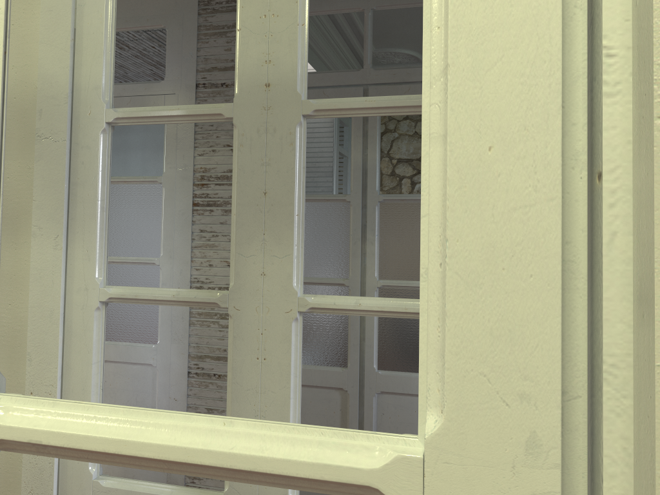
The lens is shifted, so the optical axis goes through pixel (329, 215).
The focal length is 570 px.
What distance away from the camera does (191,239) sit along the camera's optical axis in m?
2.99

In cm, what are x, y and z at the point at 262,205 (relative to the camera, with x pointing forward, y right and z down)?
(129, -15, -2)

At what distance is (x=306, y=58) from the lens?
1.29 m

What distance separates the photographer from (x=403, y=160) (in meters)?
2.74

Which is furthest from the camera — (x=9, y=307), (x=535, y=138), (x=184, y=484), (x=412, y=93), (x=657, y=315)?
(x=184, y=484)

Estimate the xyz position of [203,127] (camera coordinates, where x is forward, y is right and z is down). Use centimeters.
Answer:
(301, -66, -47)

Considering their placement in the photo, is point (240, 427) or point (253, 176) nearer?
point (240, 427)

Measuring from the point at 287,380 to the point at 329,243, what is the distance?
1.58 m

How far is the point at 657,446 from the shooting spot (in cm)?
27

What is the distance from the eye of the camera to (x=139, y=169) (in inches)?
122

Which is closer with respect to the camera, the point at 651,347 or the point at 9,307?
the point at 651,347

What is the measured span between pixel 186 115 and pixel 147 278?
1917 millimetres

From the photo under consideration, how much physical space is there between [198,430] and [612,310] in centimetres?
27

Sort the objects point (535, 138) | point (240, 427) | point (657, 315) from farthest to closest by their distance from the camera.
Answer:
1. point (240, 427)
2. point (535, 138)
3. point (657, 315)

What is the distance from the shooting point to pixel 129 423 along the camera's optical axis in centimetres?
40

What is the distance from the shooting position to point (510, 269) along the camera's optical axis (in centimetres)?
33

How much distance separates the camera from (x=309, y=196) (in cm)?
285

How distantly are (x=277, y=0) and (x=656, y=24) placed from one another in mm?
1127

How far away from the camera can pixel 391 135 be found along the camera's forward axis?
109 inches

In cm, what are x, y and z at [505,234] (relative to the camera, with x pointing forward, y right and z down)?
(33, 10, 1)

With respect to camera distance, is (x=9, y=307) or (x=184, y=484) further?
(x=184, y=484)

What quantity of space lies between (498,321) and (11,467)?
151 centimetres

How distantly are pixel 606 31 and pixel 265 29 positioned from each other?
1.07 meters
